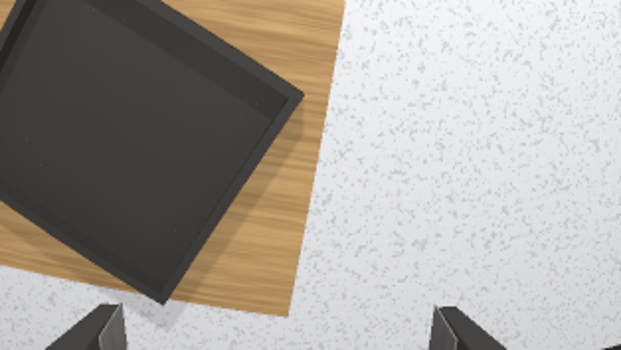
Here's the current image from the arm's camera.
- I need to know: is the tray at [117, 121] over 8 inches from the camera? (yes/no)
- yes
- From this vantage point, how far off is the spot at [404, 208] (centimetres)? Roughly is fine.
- 36 centimetres
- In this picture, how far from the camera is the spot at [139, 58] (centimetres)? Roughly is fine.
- 32 centimetres
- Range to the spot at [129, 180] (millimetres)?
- 340 millimetres
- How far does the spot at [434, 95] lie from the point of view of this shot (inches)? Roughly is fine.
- 13 inches
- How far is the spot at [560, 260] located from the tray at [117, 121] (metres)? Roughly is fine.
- 0.35 metres
